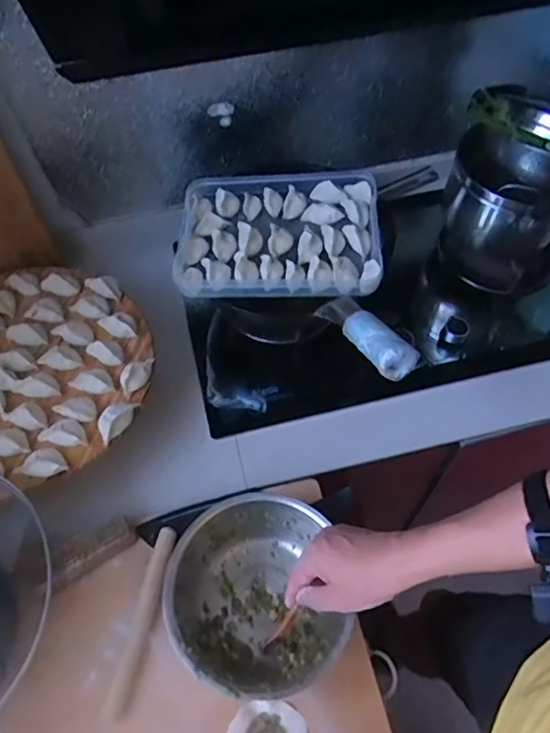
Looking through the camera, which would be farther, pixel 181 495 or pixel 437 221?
pixel 437 221

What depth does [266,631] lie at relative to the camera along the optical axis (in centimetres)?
67.4

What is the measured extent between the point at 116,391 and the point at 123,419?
52 mm

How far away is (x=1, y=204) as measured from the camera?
837mm

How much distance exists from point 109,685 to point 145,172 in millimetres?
794

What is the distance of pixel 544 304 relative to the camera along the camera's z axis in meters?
1.040

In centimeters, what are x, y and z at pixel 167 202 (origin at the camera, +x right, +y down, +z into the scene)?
(-20.2, -30.8, 102.0)

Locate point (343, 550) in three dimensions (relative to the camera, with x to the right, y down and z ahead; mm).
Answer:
(68, 184, 544)

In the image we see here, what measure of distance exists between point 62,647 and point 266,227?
2.045ft

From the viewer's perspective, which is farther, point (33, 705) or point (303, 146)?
point (303, 146)

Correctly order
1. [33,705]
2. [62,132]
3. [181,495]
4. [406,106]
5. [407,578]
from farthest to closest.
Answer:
[406,106]
[62,132]
[181,495]
[33,705]
[407,578]

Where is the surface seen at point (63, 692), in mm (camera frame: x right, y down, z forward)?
(-247, 382, 637)

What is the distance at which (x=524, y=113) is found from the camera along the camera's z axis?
730mm

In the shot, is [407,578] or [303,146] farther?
[303,146]

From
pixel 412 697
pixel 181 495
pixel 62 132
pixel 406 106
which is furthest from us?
pixel 412 697

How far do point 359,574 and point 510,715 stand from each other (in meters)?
0.178

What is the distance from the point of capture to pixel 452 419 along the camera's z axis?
2.828ft

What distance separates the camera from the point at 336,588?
539mm

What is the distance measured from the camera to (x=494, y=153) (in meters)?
0.809

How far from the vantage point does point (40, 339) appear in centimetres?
79.6

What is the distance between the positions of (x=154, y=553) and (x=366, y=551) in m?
0.315

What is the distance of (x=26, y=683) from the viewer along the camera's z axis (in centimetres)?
63.5

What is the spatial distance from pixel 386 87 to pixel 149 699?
1000 mm
